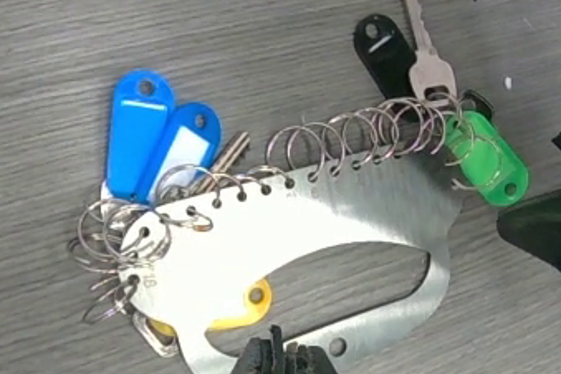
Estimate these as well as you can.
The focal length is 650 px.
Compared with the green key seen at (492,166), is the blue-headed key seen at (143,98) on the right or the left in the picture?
left
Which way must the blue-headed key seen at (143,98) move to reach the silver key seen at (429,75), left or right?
right
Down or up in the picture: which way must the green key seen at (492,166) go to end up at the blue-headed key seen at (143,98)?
up
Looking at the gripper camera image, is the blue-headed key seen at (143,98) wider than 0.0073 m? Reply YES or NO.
YES
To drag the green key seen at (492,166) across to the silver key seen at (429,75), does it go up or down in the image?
up
